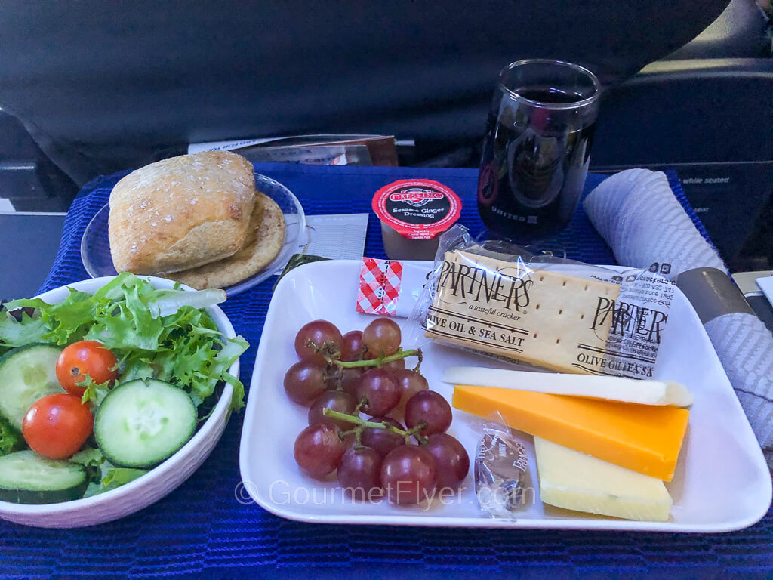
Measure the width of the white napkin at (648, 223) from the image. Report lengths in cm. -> 4.5cm
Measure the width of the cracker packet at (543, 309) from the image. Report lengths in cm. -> 4.6cm
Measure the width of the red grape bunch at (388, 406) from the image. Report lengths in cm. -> 8.0cm
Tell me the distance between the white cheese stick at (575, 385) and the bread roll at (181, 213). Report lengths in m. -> 0.192m
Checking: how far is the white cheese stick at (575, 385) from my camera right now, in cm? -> 26.3cm
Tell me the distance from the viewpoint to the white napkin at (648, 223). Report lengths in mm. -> 336mm
